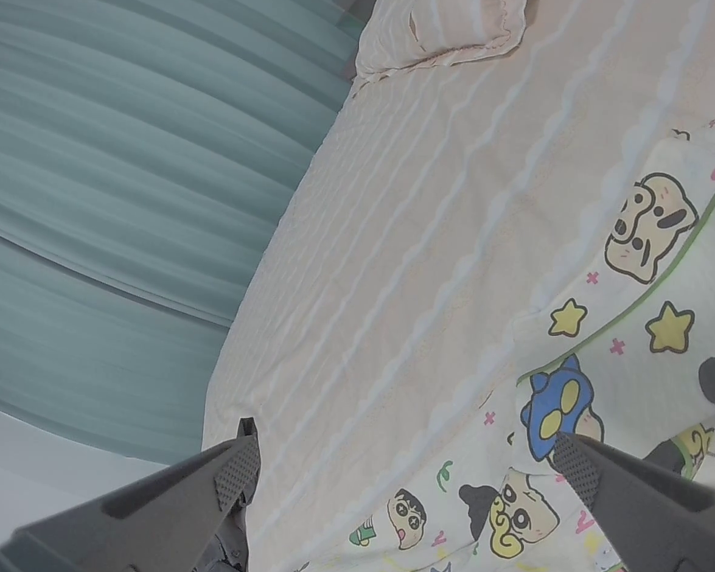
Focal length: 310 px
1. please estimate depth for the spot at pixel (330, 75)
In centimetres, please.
128.0
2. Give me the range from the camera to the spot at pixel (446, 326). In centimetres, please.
24.2
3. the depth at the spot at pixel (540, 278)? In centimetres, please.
18.0
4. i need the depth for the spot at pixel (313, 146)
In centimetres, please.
140.4
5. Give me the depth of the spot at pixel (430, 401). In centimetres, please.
22.8
